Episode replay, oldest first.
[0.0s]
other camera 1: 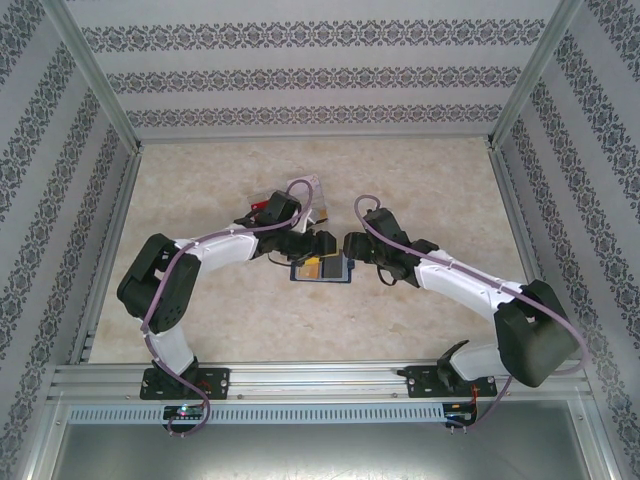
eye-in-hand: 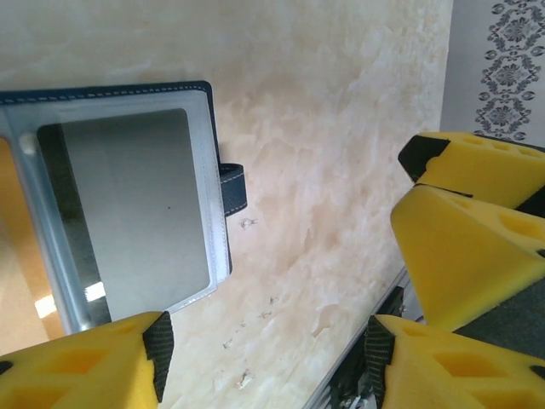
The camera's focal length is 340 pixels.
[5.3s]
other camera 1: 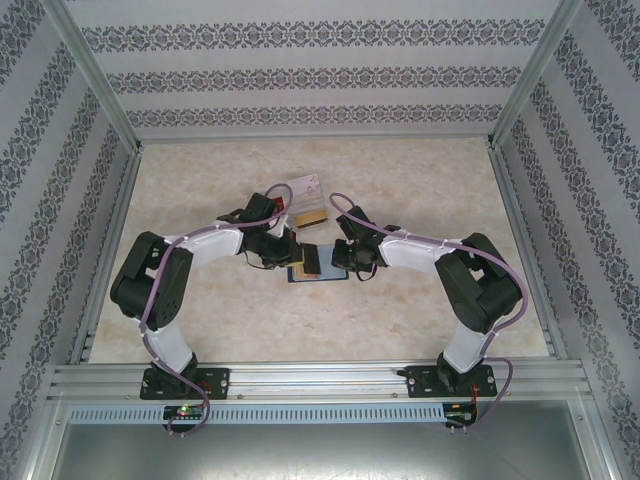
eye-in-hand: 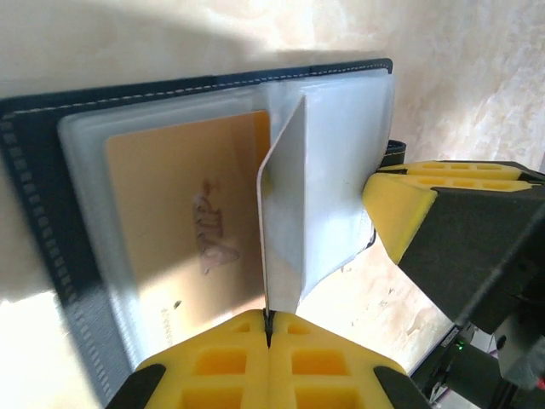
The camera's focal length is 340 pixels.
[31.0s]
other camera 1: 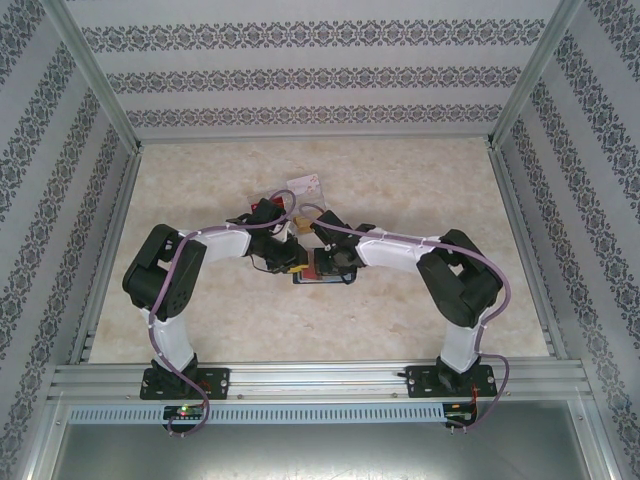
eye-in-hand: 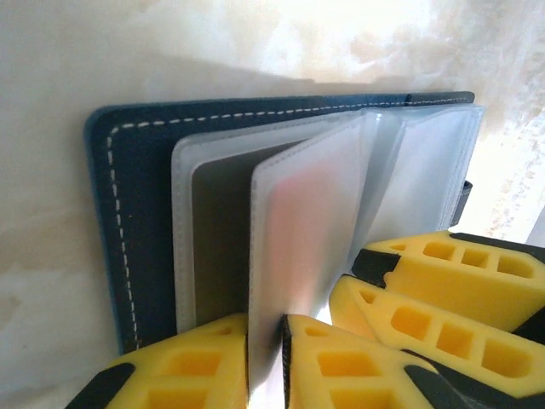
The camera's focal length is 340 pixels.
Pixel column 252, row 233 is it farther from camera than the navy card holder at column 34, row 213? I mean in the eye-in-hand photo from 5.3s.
yep
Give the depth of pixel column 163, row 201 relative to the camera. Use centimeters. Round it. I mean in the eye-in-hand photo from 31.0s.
From where the picture was taken, pixel column 163, row 201 is about 7 centimetres away.
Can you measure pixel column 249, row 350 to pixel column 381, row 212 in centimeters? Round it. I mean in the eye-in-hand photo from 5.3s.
Pixel column 249, row 350 and pixel column 381, row 212 sit about 10 centimetres from each other.
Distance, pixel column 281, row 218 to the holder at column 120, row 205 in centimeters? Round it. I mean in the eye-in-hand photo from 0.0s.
distance from pixel column 281, row 218 to the holder at column 120, row 205 is roughly 12 centimetres
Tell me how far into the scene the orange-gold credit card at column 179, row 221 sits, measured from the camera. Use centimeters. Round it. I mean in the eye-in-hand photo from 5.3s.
The range from the camera to the orange-gold credit card at column 179, row 221 is 10 centimetres.
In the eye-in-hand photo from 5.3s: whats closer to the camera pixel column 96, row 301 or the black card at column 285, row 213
Looking at pixel column 96, row 301 and the black card at column 285, row 213, what sits nearer the lens is pixel column 96, row 301.
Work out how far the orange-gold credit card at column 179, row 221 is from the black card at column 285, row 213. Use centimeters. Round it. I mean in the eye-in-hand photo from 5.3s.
Measured in 3D, the distance from the orange-gold credit card at column 179, row 221 to the black card at column 285, row 213 is 4 centimetres.
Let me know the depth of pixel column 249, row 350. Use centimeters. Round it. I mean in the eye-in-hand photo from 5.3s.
Pixel column 249, row 350 is at a depth of 7 centimetres.
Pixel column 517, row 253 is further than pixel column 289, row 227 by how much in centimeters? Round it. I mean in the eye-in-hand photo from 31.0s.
Relative to pixel column 289, row 227, pixel column 517, row 253 is further back by 3 centimetres.
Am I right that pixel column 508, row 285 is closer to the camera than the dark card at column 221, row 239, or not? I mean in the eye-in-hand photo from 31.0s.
nope
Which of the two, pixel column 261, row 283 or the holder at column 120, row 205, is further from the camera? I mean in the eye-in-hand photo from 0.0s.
Between pixel column 261, row 283 and the holder at column 120, row 205, the one lying at greater depth is pixel column 261, row 283.
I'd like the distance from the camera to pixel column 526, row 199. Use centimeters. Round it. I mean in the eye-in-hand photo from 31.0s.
The scene depth at pixel column 526, row 199 is 38 centimetres.
